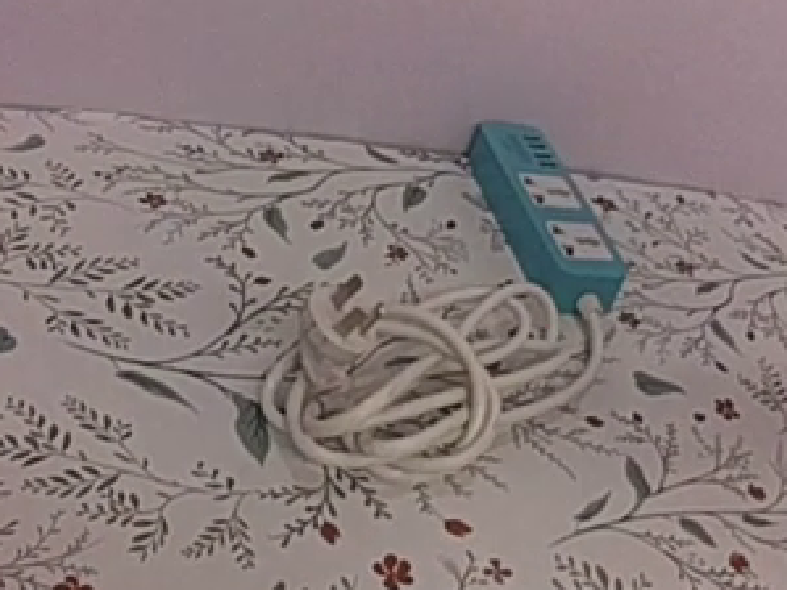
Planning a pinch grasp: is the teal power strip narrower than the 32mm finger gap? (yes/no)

no

